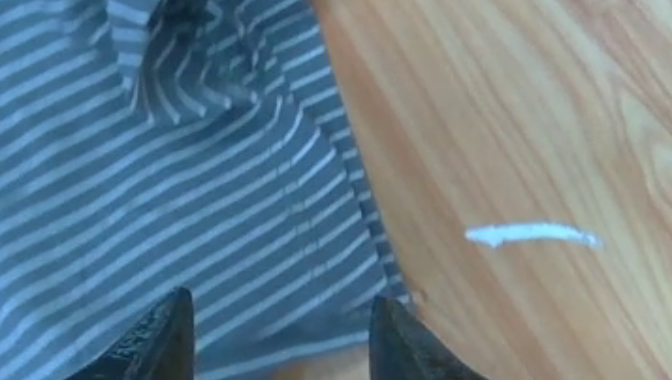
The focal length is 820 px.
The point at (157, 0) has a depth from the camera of 19.1 centimetres.
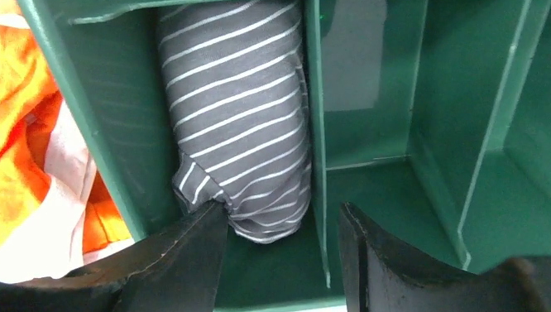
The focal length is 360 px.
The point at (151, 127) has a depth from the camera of 12.8 centimetres.
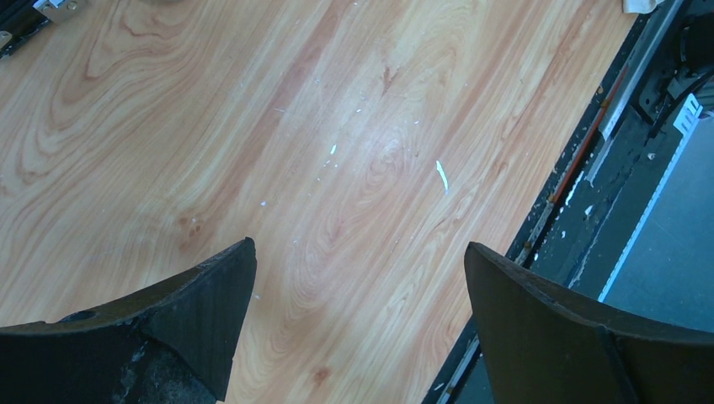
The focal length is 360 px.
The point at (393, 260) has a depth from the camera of 33.0 centimetres.
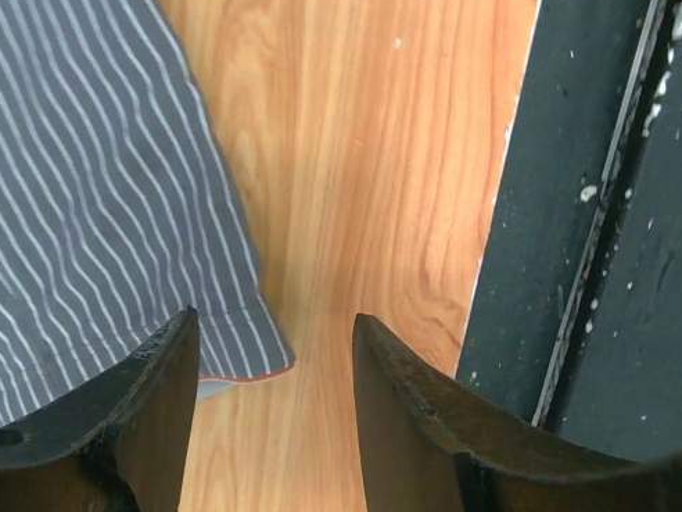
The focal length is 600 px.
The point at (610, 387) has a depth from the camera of 21.6 centimetres.
